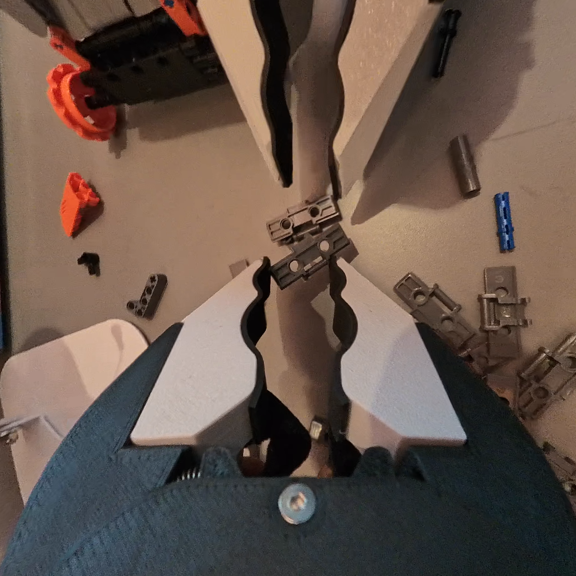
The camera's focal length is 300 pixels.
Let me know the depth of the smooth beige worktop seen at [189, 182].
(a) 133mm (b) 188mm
b
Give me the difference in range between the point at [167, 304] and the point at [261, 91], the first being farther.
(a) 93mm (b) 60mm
a
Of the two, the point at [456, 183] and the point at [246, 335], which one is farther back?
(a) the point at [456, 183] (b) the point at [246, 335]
a
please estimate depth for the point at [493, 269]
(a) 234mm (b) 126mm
b
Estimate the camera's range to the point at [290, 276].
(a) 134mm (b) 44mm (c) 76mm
a
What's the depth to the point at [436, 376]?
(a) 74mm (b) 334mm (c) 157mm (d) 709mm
a
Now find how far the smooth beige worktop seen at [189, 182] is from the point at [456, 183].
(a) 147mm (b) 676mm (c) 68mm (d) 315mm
a
